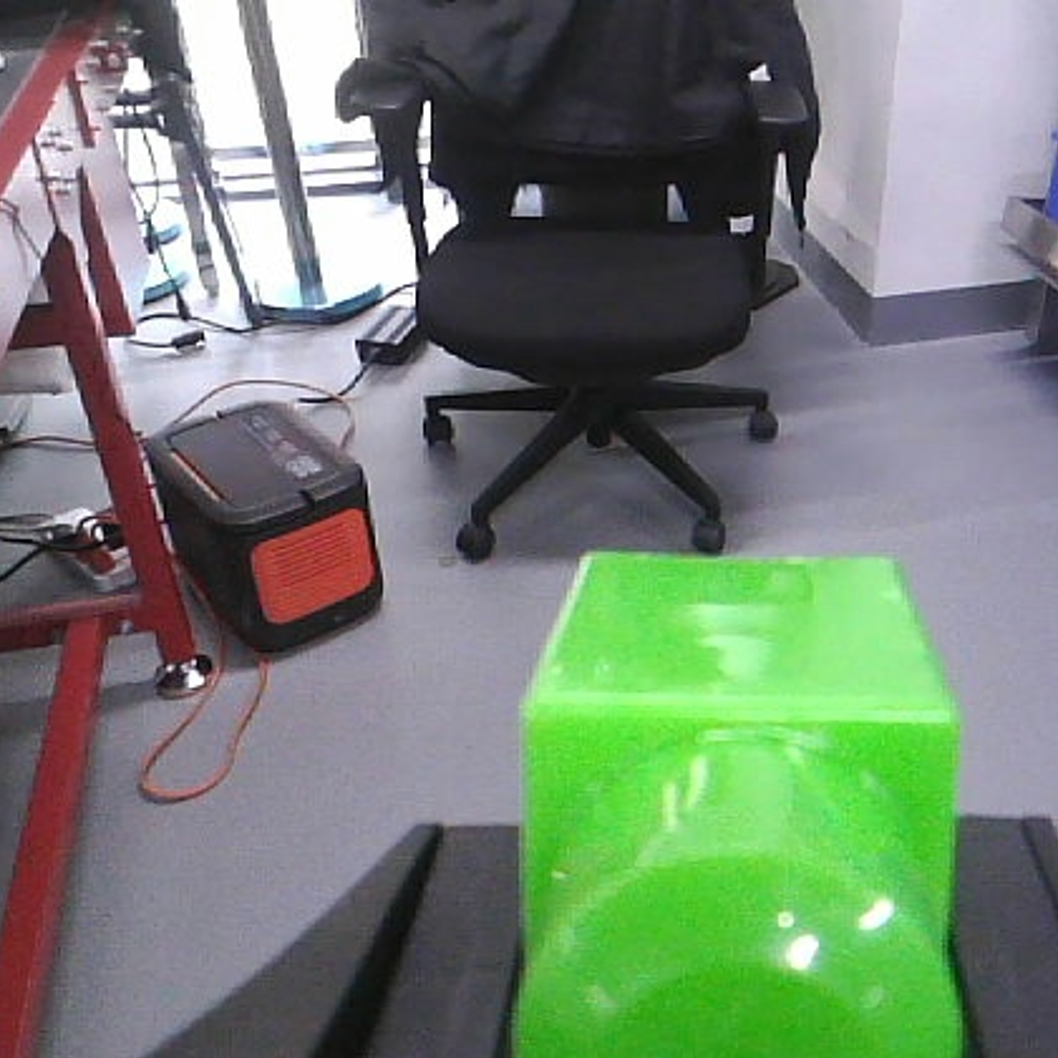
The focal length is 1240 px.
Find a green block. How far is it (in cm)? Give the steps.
Location: (739, 683)
Edge pixels: (522, 880), (953, 880)
Apparent span = 953 - 522 = 431 px
Physical span ≈ 3.3 cm
Distance from the camera = focal length · physical span / apparent span = 1240 · 3.3 / 431 = 9.5 cm
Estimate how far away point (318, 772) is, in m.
1.625
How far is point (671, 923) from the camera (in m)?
0.082
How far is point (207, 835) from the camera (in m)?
1.539
